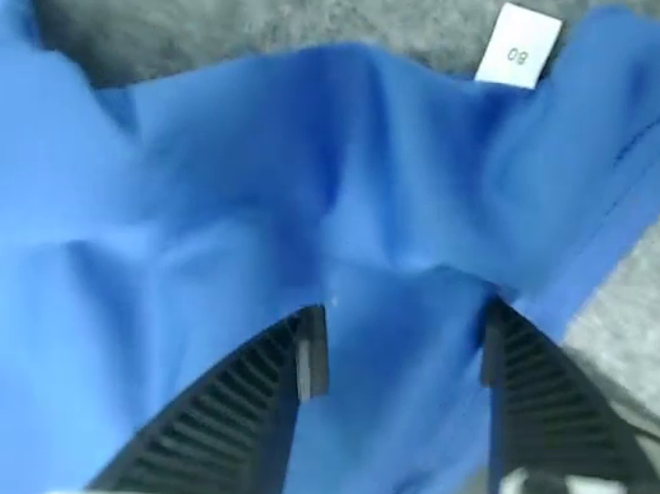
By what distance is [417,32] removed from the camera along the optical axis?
12.3cm

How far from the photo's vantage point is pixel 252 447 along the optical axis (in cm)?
9.2

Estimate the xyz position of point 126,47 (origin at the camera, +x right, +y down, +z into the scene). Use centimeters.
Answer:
(-4.5, -4.5, 13.0)

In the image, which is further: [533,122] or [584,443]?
[533,122]

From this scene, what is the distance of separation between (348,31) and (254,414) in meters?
0.081

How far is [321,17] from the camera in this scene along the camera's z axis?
12.3 cm

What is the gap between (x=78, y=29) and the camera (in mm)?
130

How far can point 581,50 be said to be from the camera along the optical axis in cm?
12.0

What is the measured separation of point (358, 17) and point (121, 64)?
54 millimetres

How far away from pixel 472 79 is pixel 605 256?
0.050 meters

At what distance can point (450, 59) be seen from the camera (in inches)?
4.92

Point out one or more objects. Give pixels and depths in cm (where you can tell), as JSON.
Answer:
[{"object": "blue shirt", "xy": [273, 175]}, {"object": "white tag", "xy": [516, 47], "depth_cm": 12.4}]

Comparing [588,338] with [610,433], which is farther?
[588,338]

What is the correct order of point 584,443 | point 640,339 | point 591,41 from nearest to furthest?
point 584,443 → point 591,41 → point 640,339

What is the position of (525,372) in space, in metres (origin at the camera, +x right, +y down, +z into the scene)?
(0.036, 0.023, 0.105)

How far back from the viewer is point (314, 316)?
0.419 ft

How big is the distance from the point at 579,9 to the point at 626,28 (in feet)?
0.035

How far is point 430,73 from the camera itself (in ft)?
0.413
